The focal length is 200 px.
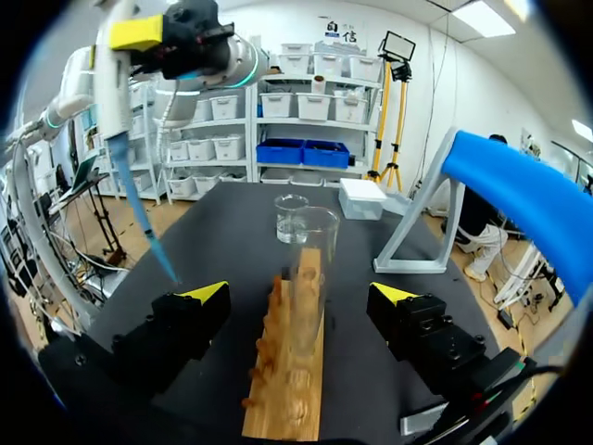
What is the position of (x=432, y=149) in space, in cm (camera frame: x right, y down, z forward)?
(171.1, -86.5, 200.9)

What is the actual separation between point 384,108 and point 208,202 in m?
1.517

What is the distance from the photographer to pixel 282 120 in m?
1.593

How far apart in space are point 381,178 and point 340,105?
2.977 ft

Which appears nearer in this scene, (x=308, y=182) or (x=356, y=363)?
(x=356, y=363)

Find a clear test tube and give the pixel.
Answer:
(312, 269)

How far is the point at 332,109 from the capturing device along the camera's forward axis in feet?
5.199

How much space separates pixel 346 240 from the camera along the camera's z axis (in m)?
0.413

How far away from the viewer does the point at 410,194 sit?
232.4 centimetres

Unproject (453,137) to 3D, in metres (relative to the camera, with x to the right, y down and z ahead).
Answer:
(0.215, -0.111, 0.195)

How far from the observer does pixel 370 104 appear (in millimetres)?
1761

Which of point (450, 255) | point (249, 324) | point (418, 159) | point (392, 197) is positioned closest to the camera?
point (249, 324)

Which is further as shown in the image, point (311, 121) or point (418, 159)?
point (418, 159)

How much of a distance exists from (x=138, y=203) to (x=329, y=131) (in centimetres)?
225.0

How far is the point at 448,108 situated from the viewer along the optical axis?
1.701 metres

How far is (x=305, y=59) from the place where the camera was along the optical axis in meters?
1.349

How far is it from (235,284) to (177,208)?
87.73 inches

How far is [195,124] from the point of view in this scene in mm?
1618
